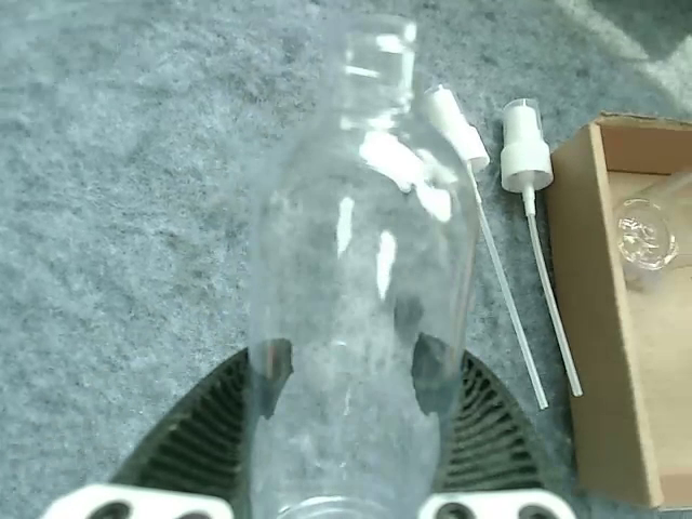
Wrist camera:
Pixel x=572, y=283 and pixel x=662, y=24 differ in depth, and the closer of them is pixel x=572, y=283.
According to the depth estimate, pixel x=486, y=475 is 10.0 centimeters from the camera.
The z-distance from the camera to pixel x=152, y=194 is 20.4 centimeters.
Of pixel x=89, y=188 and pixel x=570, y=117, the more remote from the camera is pixel x=570, y=117.
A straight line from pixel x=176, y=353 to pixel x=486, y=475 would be 13.2 centimeters long.
